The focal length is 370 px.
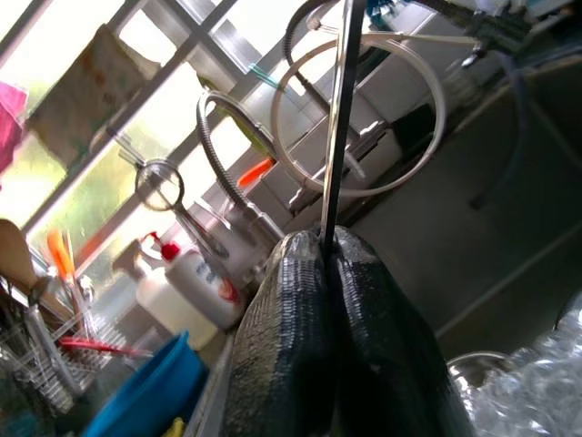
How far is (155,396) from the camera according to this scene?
40.3 cm

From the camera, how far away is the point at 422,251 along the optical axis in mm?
530

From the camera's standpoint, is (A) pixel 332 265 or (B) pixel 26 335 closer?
(A) pixel 332 265

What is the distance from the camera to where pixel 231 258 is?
23.48 inches

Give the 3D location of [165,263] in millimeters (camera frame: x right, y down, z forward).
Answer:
(-208, 70, 571)

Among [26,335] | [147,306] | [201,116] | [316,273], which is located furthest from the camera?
[147,306]

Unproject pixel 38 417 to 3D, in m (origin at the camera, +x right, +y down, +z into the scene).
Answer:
(-0.337, 0.258, 0.467)

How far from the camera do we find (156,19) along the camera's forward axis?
56.1cm

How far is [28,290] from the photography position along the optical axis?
19.92 inches

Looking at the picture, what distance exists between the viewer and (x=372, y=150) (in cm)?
52.8

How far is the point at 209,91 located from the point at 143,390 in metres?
0.369

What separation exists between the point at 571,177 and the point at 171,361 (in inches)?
22.55

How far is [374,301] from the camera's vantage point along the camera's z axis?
63 mm

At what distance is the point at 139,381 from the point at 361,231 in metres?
0.385

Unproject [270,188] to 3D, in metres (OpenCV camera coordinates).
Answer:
(-0.040, -0.048, 0.568)

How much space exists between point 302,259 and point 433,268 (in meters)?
0.507

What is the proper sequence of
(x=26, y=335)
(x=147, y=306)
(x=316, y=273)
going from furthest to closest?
(x=147, y=306) → (x=26, y=335) → (x=316, y=273)

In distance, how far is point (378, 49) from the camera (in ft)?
1.777

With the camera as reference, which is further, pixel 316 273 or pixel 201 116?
pixel 201 116

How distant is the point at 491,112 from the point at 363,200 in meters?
0.206

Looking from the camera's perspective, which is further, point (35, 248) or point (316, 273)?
point (35, 248)

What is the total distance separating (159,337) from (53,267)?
0.202 meters

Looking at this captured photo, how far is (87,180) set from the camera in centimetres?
62.4
